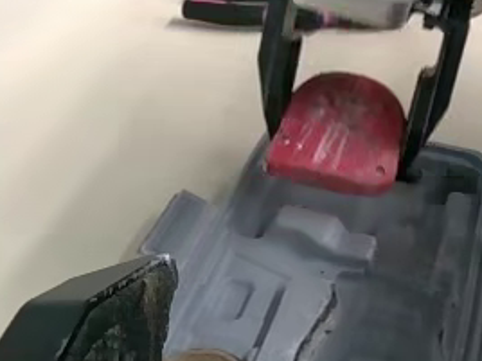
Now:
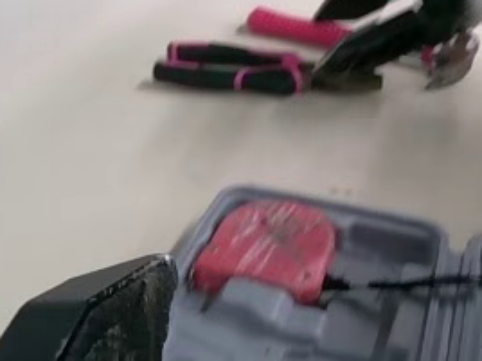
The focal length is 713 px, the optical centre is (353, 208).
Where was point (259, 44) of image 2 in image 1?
out of view
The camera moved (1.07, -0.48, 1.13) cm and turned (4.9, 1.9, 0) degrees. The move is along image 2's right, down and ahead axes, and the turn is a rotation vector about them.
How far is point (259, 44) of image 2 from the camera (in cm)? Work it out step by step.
In image 1: out of view, so can't triangulate
Estimated depth ≈ 52.6 cm
